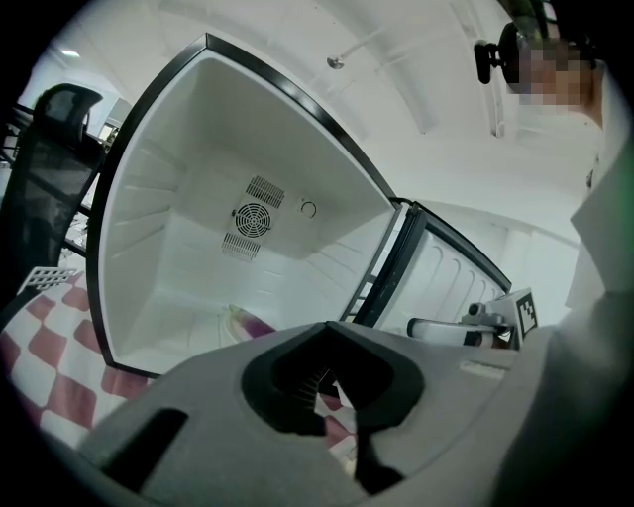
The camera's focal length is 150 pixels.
Operator: Depth check: which is nearer the camera, the surface at (181, 239) or the surface at (223, 273)?
Robot: The surface at (181, 239)
Operator: Compute the norm of the vector from the surface at (236, 274) to the surface at (331, 150). (in centimetres)
Robot: Roughly 36.2cm
Operator: Depth reading at the surface at (331, 150)? (in centimetres)
Robot: Roughly 19.5cm
Operator: How far away from the viewer does the surface at (325, 197) sit? (in centimetres)
Robot: Roughly 37.6cm
Operator: Depth of the surface at (230, 263) from the viewer? (in centimetres)
Robot: Roughly 35.0cm
Operator: which one closer to camera, the surface at (294, 302) or the surface at (236, 274)?
Robot: The surface at (236, 274)
